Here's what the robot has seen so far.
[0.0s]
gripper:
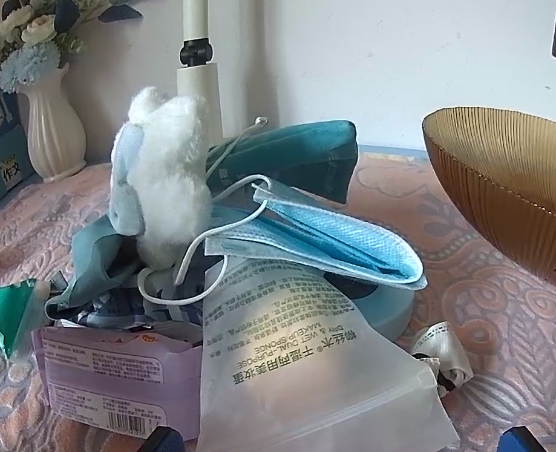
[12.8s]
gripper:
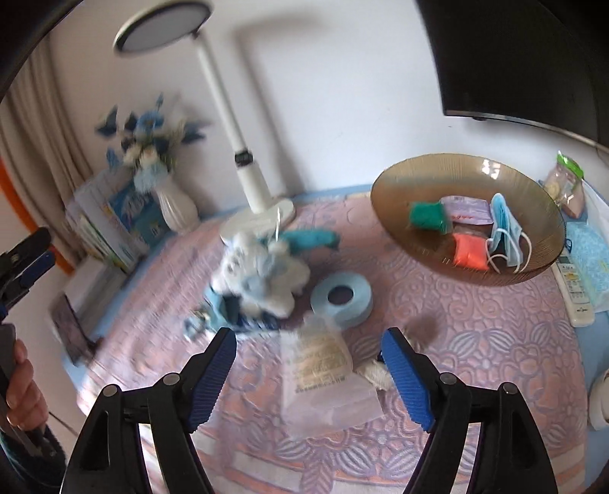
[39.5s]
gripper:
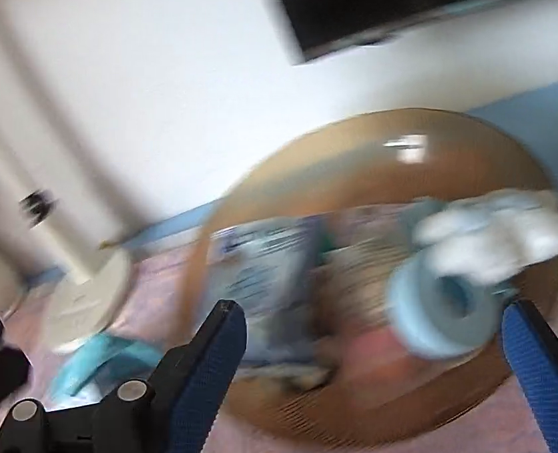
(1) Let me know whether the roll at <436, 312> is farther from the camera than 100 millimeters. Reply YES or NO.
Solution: YES
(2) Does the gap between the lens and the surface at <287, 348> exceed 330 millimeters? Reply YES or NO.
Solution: NO
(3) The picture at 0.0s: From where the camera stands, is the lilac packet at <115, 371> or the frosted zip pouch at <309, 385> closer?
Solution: Of the lilac packet at <115, 371> and the frosted zip pouch at <309, 385>, the one in front from the camera's view is the frosted zip pouch.
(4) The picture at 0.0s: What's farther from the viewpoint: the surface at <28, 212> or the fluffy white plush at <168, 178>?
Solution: For the surface at <28, 212> versus the fluffy white plush at <168, 178>, the deeper object is the surface at <28, 212>.
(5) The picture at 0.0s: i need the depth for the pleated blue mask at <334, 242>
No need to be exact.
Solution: Measured from the camera, the pleated blue mask at <334, 242> is 144 millimeters away.
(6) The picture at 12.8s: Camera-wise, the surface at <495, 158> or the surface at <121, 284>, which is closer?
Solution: Between the surface at <121, 284> and the surface at <495, 158>, the nearer to the camera turns out to be the surface at <495, 158>.
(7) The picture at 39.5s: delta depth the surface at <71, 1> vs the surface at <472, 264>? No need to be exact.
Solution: Subtracting the depth of the surface at <472, 264> from that of the surface at <71, 1> gives 148 millimeters.
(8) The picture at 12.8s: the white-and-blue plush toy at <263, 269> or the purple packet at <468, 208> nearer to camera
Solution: From the camera's viewpoint, the closer of the white-and-blue plush toy at <263, 269> and the purple packet at <468, 208> is the white-and-blue plush toy.
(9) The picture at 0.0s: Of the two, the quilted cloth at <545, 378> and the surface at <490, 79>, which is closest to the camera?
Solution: The nearer to the camera, of the quilted cloth at <545, 378> and the surface at <490, 79>, is the quilted cloth at <545, 378>.
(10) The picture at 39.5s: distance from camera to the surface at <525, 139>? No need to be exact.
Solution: The camera is separated from the surface at <525, 139> by 355 millimeters.
